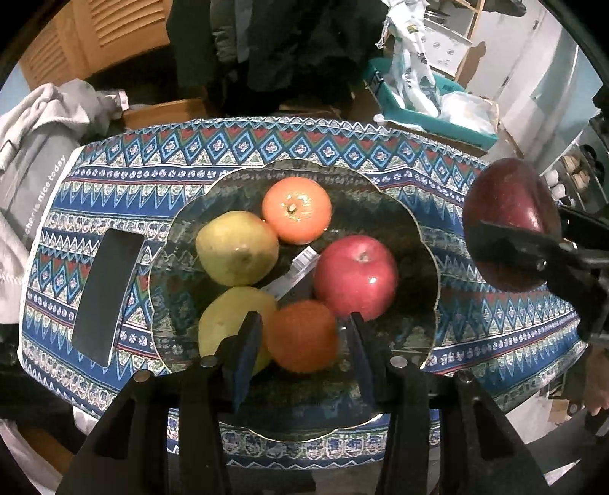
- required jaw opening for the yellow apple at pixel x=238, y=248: 2.4in
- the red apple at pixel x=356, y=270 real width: 2.5in
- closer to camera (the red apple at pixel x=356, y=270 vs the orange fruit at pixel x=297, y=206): the red apple
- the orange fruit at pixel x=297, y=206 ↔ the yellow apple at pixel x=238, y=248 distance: 2.5in
